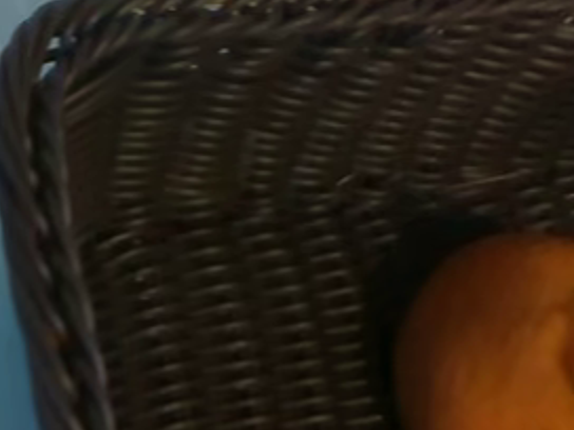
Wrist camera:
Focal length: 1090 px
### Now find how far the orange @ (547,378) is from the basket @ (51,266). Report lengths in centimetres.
They're about 12.2 centimetres apart.

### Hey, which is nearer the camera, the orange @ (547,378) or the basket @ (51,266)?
The nearer one is the basket.

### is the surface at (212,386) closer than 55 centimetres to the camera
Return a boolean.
true

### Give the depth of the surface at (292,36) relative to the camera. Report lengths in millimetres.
The camera is 248 millimetres from the surface at (292,36).

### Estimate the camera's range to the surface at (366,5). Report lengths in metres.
0.247 metres or so.

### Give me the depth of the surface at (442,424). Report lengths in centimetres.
I'd estimate 27.3 centimetres.

